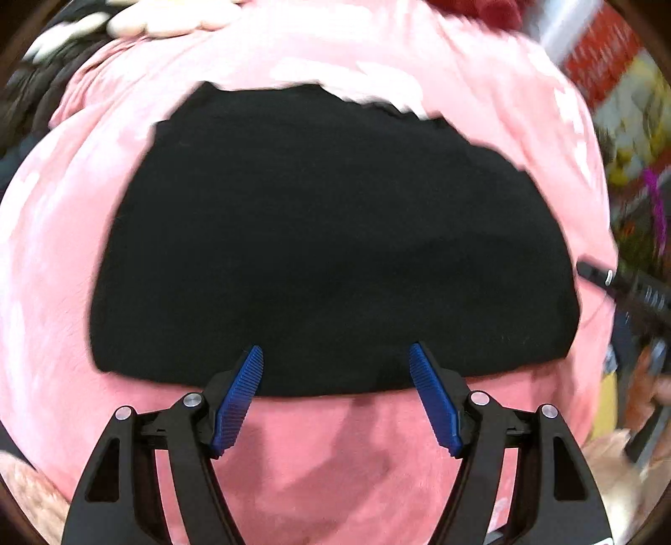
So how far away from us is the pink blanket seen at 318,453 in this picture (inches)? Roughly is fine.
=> The pink blanket seen at 318,453 sits about 5 inches away.
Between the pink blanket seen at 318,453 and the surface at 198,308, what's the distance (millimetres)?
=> It's about 107 millimetres.
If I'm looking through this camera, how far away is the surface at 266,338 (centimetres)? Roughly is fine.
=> I'd say 13 centimetres.
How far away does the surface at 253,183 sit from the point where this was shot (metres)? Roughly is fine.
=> Roughly 0.16 metres from the viewpoint.
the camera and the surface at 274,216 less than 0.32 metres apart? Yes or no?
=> yes
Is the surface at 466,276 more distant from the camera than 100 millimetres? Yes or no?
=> yes
